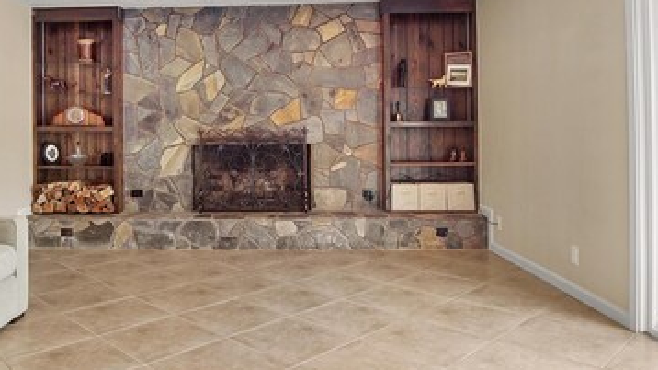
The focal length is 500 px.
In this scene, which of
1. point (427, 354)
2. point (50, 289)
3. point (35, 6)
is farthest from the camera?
point (35, 6)

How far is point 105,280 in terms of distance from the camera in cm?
396

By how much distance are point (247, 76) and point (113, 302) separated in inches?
112

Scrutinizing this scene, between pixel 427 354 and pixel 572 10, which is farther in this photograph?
pixel 572 10

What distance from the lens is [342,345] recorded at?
2.98 meters

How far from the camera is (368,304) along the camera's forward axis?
367 centimetres

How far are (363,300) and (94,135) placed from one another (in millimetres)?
3563

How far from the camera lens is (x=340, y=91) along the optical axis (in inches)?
216

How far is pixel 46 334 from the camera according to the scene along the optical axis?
2.89 meters

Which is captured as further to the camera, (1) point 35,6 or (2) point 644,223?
(1) point 35,6

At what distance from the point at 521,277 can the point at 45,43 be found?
527cm

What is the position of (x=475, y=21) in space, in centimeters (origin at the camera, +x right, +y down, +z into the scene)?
(150, -174, 545)

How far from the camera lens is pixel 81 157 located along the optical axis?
5229mm

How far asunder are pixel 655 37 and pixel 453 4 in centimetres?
251

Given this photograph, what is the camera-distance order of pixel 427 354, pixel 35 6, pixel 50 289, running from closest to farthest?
pixel 427 354 < pixel 50 289 < pixel 35 6

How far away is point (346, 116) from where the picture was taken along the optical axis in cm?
552

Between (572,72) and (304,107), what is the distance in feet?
8.45

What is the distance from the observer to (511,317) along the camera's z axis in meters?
3.53

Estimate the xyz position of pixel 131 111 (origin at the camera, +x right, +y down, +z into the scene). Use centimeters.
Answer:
(-219, -81, 526)

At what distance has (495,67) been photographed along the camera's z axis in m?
5.05

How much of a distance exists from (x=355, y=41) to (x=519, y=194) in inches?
88.2

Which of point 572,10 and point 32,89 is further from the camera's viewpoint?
point 32,89

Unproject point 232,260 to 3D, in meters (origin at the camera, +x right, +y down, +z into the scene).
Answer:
(-0.93, 0.70, 4.73)
